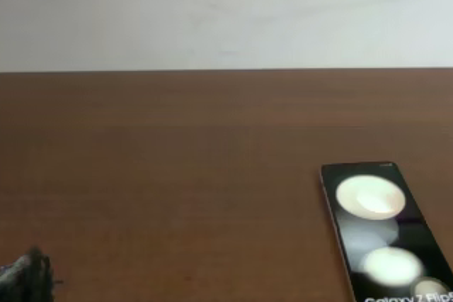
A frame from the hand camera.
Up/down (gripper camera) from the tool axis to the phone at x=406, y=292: down
